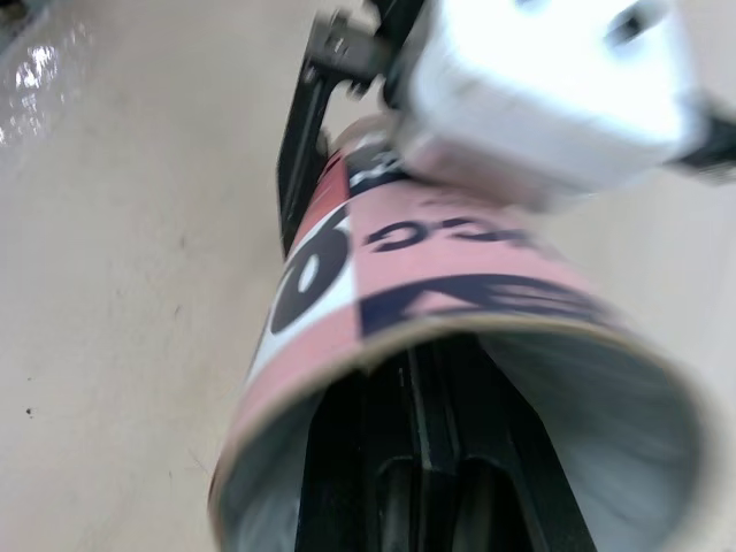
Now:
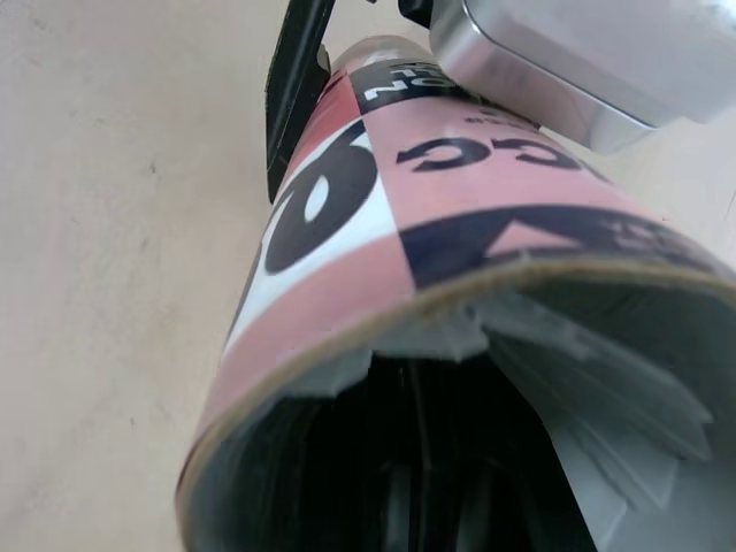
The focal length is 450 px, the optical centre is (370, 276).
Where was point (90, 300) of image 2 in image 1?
[131, 364]
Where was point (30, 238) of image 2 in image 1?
[80, 312]
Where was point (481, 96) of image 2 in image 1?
[441, 181]
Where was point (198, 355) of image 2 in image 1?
[228, 409]
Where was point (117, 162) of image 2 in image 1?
[153, 241]
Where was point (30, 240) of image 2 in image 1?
[80, 314]
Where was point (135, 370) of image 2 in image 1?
[172, 426]
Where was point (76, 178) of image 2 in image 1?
[118, 258]
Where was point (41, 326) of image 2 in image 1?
[90, 389]
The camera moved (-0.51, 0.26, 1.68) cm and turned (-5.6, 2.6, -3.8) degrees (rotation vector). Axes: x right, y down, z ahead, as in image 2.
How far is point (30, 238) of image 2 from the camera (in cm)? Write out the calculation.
Match in image 1: (80, 312)
Lens distortion: small
With the camera's turn undone = (80, 312) rotated by (5.6, -2.6, 3.8) degrees = (50, 248)
Parallax in x = 50 - 30 = 20 px
Pixels from centre = 50 - 370 = -320 px
Depth = (focal length * move right - pixels from centre * move ahead) / parallax = (450 * (-0.51) - (-320) * 1.68) / 20 = (-229.5 - (-537.6)) / 20 = 308.1 / 20 = 15.4 cm
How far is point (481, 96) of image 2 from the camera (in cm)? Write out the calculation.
Match in image 1: (441, 181)
Lens distortion: small
With the camera's turn undone = (441, 181) rotated by (5.6, -2.6, 3.8) degrees = (429, 139)
Parallax in x = 429 - 481 = -52 px
Pixels from centre = 429 - 370 = 59 px
Depth = (focal length * move right - pixels from centre * move ahead) / parallax = (450 * (-0.51) - 59 * 1.68) / (-52) = (-229.5 - 99.12) / (-52) = -328.62 / (-52) = 6.3 cm
